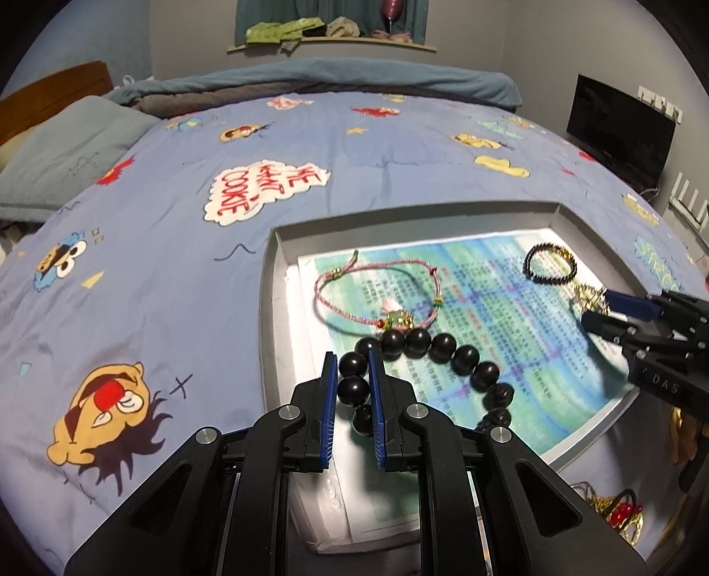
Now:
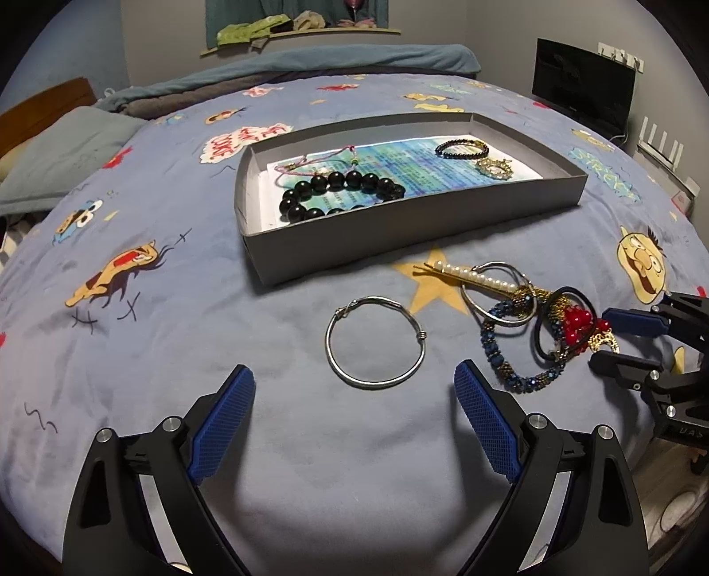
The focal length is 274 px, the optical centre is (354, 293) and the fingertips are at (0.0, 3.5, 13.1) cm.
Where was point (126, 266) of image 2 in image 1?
[112, 423]
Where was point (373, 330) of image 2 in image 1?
out of view
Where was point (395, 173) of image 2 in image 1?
[484, 318]
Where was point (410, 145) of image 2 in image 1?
[492, 250]
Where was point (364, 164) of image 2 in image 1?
[441, 289]
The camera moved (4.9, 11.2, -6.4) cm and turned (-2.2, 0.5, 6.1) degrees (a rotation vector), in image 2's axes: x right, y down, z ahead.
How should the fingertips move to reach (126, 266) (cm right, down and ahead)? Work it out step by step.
In image 1: (112, 423)
Lens distortion: too large to triangulate
Depth ≈ 16.8 cm
Right of the camera ≈ -18.9 cm
Down from the camera ≈ -2.2 cm
Offset = (right, down, depth) - fingertips = (-18.9, -2.2, 16.8) - (0.0, 3.5, 13.1) = (-18.9, -5.7, 3.7) cm
Would closing now pinch that exact spot? no
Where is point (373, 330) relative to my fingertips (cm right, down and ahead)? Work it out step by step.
In image 1: out of view, so can't triangulate
Depth ≈ 13.7 cm
Right of the camera = (x - centre x) * depth / focal length = (373 - 354) * 13.7 / 274 = 1.0 cm
Down from the camera = (y - centre y) * depth / focal length = (330 - 293) * 13.7 / 274 = 1.8 cm
Offset = (right, down, depth) - fingertips = (1.0, 1.8, 13.7) - (0.0, 3.5, 13.1) = (1.0, -1.7, 0.6) cm
Would closing now pinch that exact spot? maybe
